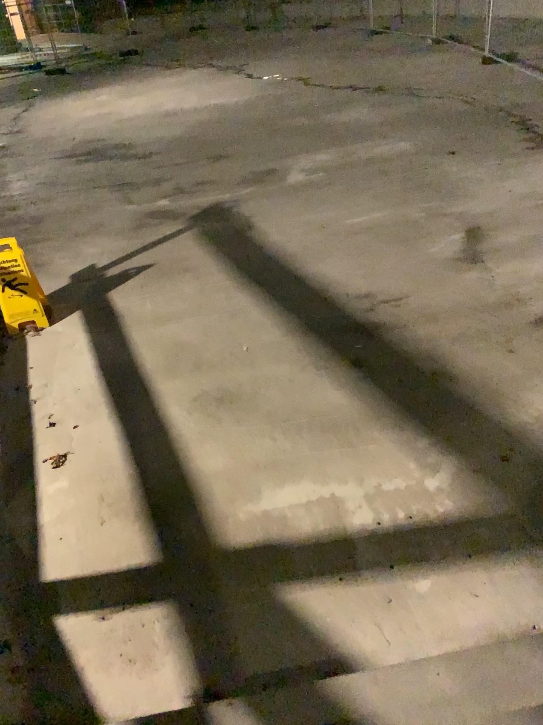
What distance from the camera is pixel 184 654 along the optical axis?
2199 mm

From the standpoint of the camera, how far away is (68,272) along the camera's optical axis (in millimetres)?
4996

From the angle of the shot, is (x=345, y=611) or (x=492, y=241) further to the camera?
(x=492, y=241)

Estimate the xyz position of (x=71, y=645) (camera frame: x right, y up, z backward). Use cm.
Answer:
(-76, -110, -228)

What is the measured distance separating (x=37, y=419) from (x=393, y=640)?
2284mm

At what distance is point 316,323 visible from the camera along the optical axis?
399 cm

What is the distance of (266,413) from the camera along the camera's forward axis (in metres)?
3.29

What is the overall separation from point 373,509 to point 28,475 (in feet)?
5.72

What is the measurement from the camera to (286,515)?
2699 mm

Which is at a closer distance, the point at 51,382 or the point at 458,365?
the point at 458,365

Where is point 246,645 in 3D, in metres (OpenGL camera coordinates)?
(-0.09, -1.06, -2.19)

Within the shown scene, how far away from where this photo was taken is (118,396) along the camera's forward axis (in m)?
3.56

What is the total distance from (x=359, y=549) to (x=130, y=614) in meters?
0.96

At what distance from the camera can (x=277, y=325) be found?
4.01 m

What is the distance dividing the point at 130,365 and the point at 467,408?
204 centimetres

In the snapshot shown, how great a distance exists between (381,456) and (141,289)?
250cm

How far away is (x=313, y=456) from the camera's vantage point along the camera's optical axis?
299 centimetres

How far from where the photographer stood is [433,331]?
3754 mm

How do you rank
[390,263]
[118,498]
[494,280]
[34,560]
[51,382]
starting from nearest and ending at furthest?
[34,560] < [118,498] < [51,382] < [494,280] < [390,263]

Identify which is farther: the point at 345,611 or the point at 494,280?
the point at 494,280

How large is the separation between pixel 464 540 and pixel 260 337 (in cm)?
189

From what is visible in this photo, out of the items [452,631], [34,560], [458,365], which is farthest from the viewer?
[458,365]

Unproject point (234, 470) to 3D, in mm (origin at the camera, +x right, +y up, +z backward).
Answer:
(-176, -571, -2967)
